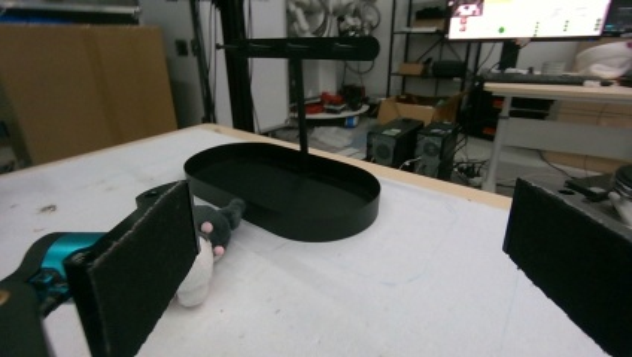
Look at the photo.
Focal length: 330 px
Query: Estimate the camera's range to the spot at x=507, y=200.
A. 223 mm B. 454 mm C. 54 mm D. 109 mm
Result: B
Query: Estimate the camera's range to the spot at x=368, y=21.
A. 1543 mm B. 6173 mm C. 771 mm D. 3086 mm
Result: D
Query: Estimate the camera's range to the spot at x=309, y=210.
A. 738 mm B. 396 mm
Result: B
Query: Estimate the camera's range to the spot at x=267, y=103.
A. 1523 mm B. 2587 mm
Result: B
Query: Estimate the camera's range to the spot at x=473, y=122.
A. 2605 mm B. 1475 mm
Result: A
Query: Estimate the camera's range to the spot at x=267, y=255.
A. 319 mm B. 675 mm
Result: A
